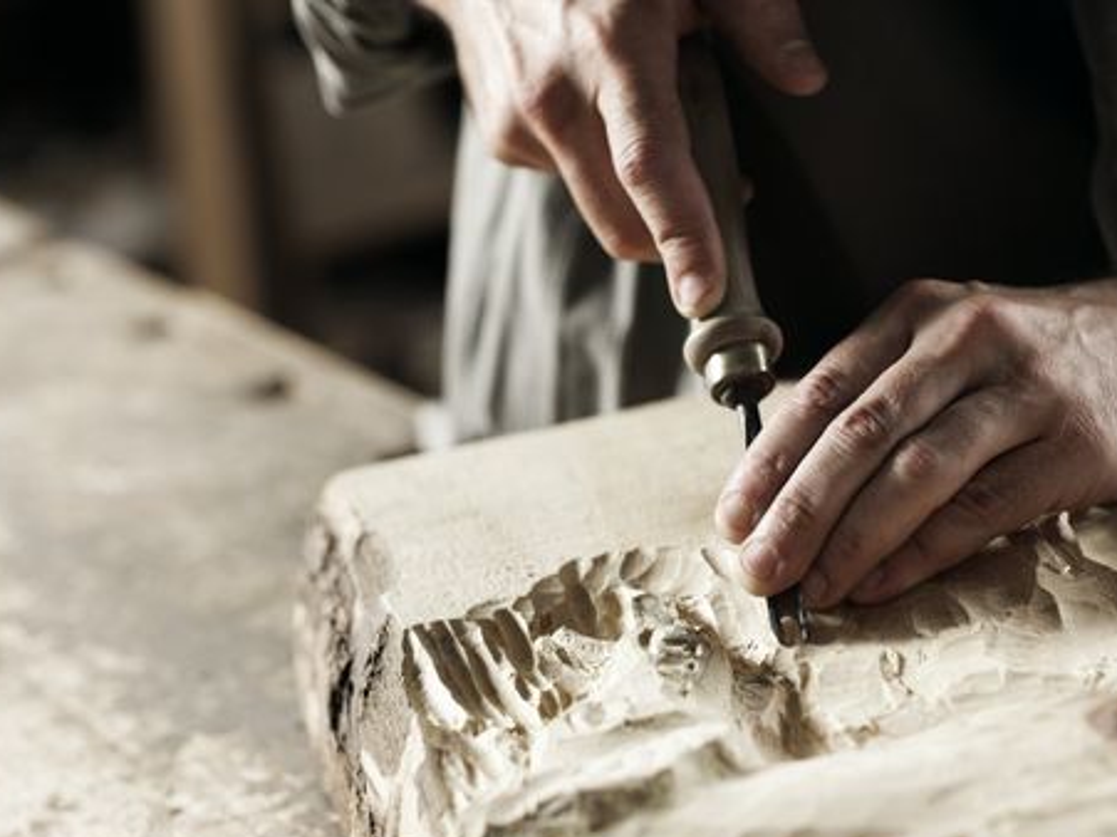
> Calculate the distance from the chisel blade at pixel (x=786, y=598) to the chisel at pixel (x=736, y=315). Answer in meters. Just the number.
0.087
